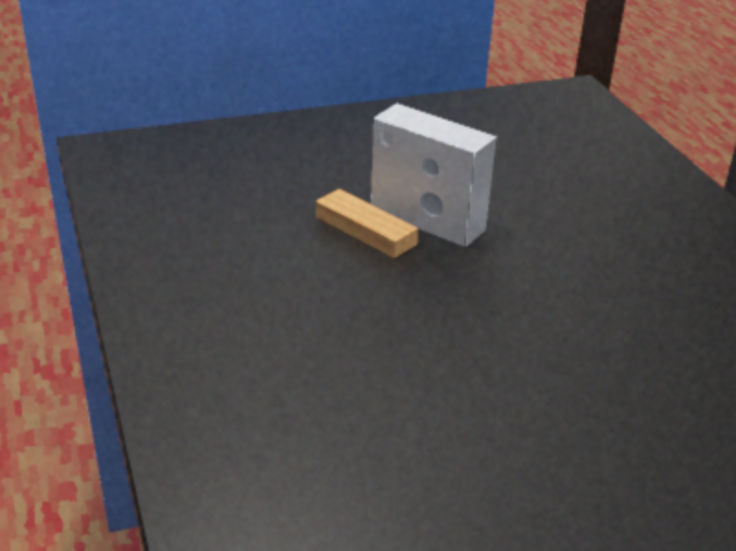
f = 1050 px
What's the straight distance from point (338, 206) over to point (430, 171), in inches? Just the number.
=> 3.3
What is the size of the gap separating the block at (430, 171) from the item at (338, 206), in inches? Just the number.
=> 0.5
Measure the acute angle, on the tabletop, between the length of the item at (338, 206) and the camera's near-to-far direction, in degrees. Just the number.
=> 49
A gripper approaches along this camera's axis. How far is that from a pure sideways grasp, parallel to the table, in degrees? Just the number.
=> 35
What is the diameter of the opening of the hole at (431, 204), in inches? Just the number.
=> 0.9
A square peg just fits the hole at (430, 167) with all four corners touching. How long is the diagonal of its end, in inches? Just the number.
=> 0.6
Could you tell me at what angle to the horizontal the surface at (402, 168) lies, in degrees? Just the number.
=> 90
